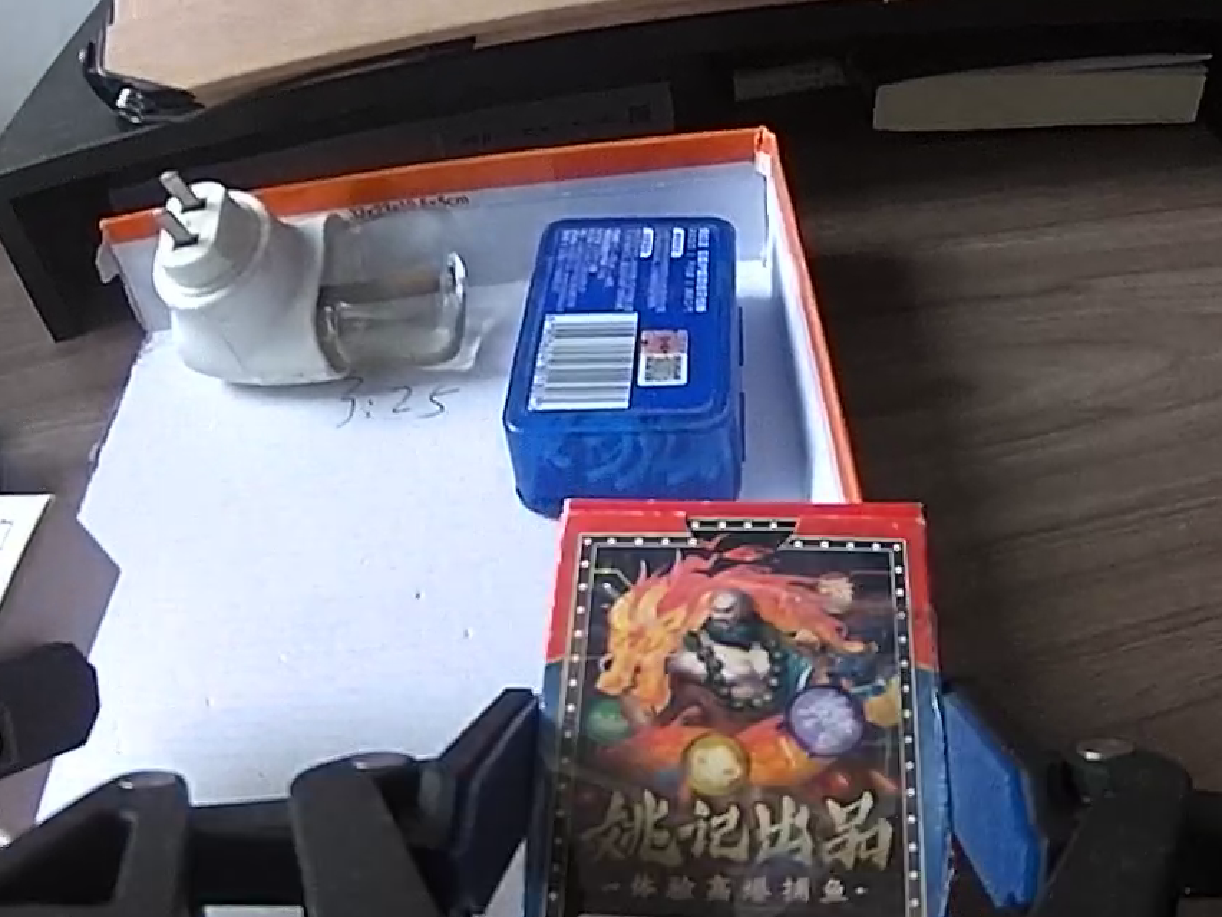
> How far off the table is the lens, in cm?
The camera is at 21.6 centimeters.
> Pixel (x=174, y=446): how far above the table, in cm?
Its height is 0.0 centimeters.
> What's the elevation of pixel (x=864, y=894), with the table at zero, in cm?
It's 9.3 centimeters up.
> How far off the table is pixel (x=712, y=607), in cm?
Its height is 9.8 centimeters.
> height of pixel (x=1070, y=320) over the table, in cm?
It's 0.0 centimeters up.
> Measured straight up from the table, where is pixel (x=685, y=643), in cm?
Its height is 9.8 centimeters.
